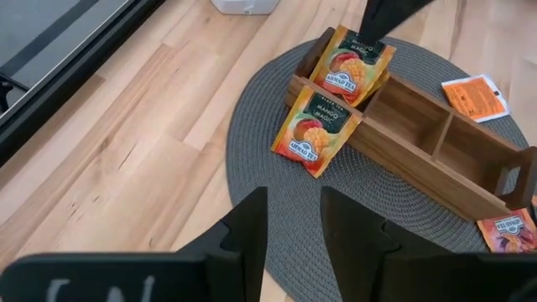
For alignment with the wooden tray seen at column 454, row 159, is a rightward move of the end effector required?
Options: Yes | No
Yes

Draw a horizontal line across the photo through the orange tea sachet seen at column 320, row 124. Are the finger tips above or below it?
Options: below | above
below

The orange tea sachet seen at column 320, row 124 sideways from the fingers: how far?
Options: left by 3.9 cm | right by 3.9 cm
right by 3.9 cm

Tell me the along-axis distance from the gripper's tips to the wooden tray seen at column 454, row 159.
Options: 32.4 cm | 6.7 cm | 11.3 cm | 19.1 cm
19.1 cm

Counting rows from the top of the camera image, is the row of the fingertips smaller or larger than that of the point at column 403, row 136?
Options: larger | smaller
larger

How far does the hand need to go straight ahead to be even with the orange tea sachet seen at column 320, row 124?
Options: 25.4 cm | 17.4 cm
17.4 cm

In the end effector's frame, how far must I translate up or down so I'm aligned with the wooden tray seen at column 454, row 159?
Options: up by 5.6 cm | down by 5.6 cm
down by 5.6 cm

